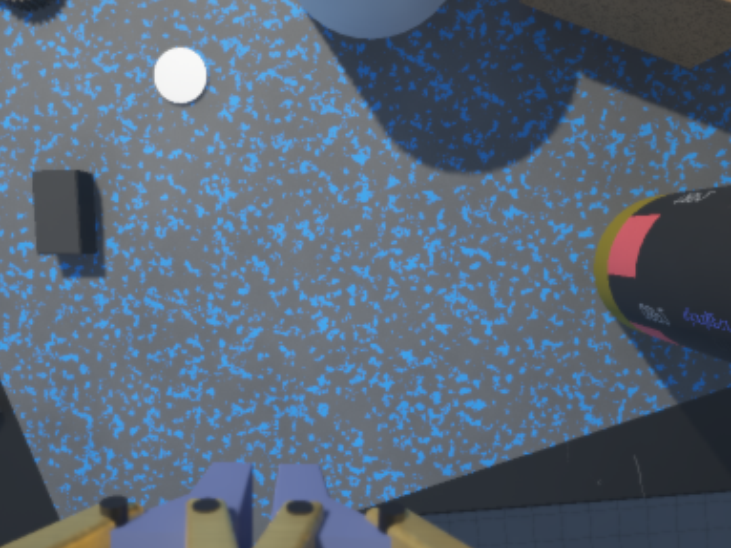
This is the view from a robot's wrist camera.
Ranking the surface at 338,182 and the surface at 584,505 by depth, the farther comes out as the surface at 584,505.
In camera coordinates, the coin near 180,75 has a depth of 26.3cm.
The block near 63,212 lies at roughly 25.1cm from the camera.
